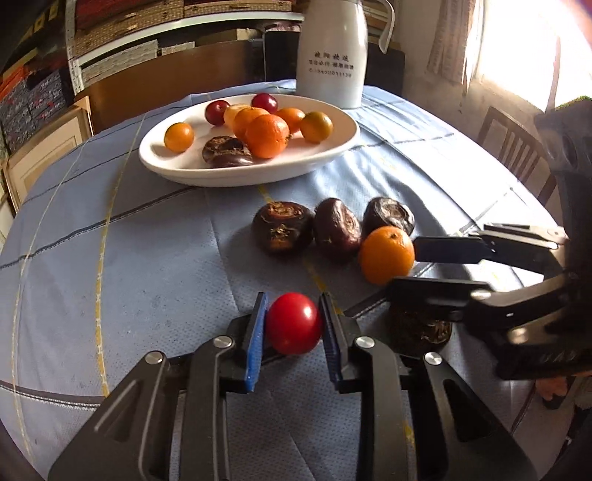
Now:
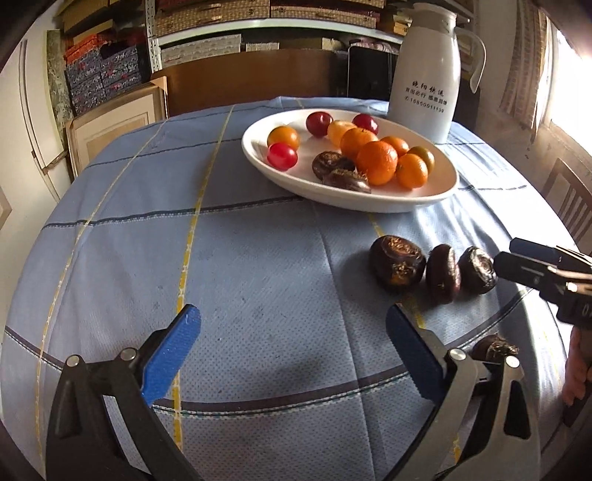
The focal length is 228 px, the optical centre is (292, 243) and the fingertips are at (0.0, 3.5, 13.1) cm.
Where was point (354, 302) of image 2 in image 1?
[242, 275]
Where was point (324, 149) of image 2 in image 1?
[215, 135]
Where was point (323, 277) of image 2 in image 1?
[210, 257]
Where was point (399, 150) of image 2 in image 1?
[293, 119]
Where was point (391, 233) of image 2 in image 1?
[280, 200]
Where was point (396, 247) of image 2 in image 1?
[277, 212]
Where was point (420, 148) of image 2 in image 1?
[316, 113]
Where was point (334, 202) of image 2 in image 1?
[218, 183]
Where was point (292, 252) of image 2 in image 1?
[183, 239]
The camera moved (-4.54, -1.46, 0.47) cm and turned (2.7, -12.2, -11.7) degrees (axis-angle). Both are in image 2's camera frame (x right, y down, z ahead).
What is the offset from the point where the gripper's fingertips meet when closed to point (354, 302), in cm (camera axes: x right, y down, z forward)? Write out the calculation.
In image 1: (242, 275)
Lens distortion: small
With the camera's turn undone = (242, 275) rotated by (-2.7, 12.2, 11.7) degrees = (284, 279)
Parallax in x = 284 - 354 = -70 px
Pixels from centre = 284 - 292 = -8 px
Depth = (focal length × move right - pixels from centre × move ahead) / parallax = (228 × (-4.54) - (-8) × 0.47) / (-70) = (-1035.12 - (-3.76)) / (-70) = -1031.36 / (-70) = 14.7 cm
Right of the camera ≈ 4.2 cm
Down from the camera ≈ 4.0 cm
From the fingertips = (right, down, depth) - fingertips = (4.2, 4.0, 14.7) - (0.0, 3.5, 13.1) = (4.2, 0.5, 1.6) cm
Between the fingers? no
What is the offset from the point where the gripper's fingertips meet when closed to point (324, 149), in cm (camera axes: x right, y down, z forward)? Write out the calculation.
In image 1: (215, 135)
Lens distortion: too large to triangulate
Depth by eye ≈ 26.8 cm
Right of the camera ≈ 4.0 cm
Down from the camera ≈ -11.9 cm
From the fingertips = (right, down, depth) - fingertips = (4.0, -11.9, 26.8) - (0.0, 3.5, 13.1) = (4.0, -15.4, 13.7) cm
Between the fingers? no
